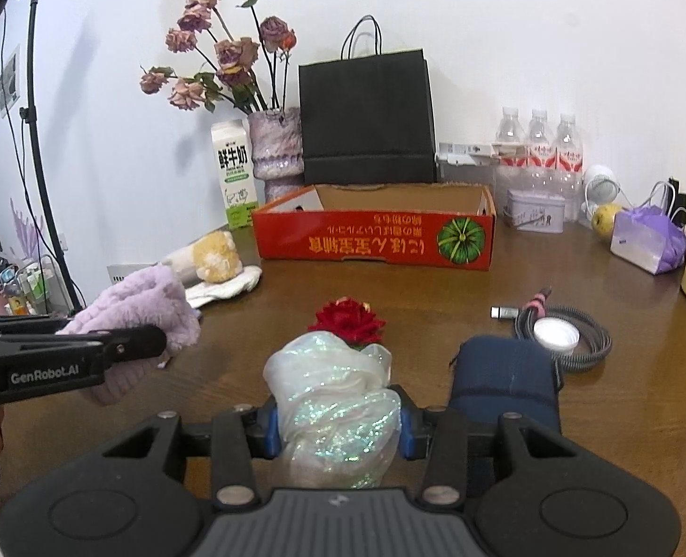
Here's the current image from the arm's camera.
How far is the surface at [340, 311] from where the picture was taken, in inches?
About 10.8 in
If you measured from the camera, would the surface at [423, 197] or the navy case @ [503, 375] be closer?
The navy case @ [503, 375]
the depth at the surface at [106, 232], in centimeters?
About 110.9 cm
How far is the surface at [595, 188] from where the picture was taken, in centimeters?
About 53.1 cm
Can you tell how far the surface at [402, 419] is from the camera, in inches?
About 4.0 in
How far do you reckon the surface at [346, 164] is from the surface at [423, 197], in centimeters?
About 15.9 cm
